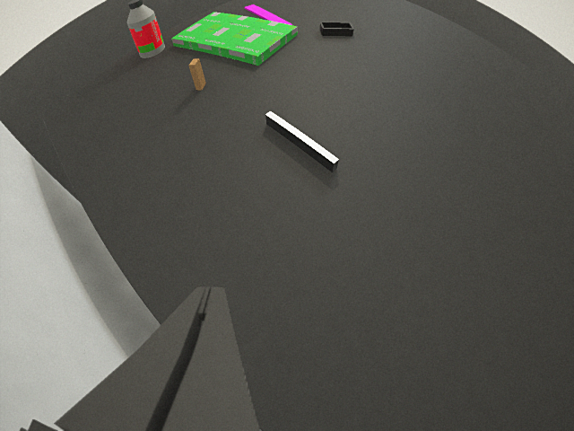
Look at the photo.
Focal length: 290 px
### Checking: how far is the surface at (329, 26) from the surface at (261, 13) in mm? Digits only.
178

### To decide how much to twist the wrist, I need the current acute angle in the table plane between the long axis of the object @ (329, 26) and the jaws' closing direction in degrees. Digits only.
4

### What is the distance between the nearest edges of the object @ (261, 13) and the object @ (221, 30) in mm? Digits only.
9

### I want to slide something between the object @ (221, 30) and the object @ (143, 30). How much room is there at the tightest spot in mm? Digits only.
23

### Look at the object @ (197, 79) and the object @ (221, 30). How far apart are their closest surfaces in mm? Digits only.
85

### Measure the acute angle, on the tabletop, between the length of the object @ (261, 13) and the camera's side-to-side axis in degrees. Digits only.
55

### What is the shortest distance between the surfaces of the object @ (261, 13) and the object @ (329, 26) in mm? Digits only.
62

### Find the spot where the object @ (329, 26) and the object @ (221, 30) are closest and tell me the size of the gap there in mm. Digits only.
52

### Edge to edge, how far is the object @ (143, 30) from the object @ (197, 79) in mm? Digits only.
192

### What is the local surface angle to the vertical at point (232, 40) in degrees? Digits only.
90

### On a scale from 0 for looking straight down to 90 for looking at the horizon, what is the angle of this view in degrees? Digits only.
27

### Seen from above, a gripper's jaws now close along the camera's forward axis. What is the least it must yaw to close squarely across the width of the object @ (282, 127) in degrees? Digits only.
45

